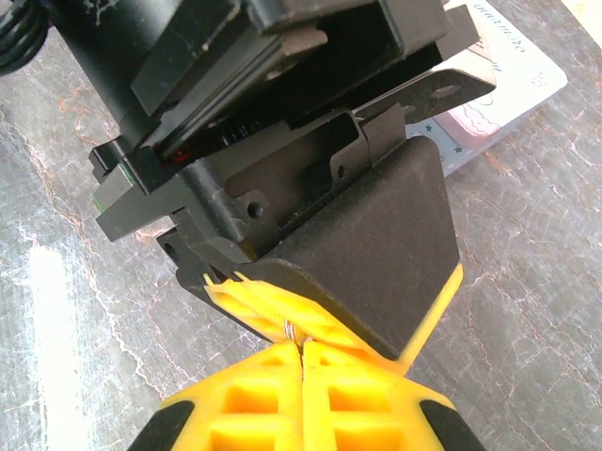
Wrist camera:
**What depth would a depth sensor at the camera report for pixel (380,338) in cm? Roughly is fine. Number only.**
7

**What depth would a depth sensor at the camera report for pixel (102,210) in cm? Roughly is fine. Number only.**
10

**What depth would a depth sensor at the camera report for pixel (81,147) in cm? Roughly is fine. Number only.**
29

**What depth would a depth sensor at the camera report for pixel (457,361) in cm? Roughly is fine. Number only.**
27

